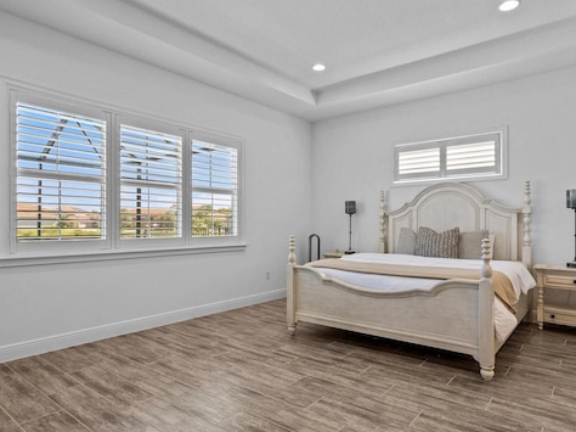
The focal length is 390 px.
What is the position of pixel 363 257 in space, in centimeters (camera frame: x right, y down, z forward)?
(86, 47, 441)

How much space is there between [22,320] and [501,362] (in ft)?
12.5

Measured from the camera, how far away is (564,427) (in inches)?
78.3

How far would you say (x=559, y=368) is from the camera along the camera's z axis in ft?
9.26

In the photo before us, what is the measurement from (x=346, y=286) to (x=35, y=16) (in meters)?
3.36

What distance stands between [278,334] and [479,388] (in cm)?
191

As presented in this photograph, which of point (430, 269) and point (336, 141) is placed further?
point (336, 141)

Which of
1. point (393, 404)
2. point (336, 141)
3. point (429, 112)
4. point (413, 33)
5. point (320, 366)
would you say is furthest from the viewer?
point (336, 141)

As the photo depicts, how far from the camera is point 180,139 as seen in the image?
448 cm

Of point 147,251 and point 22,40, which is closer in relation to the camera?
point 22,40

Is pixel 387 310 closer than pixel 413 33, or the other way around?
pixel 387 310

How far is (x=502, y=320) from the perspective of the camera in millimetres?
2773

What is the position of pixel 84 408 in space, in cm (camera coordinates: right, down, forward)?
(-119, 113, 233)

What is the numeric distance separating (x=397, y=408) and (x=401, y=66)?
149 inches

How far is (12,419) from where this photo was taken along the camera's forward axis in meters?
2.22

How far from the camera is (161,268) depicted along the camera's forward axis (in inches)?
168

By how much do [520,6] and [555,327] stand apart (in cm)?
306

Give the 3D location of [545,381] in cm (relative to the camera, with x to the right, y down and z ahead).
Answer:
(176, 113, 259)

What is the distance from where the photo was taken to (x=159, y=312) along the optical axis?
4.23m

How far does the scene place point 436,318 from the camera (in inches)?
115

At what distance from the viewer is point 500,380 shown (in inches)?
103

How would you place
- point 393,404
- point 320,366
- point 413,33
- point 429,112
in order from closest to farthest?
1. point 393,404
2. point 320,366
3. point 413,33
4. point 429,112

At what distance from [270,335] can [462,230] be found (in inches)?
102
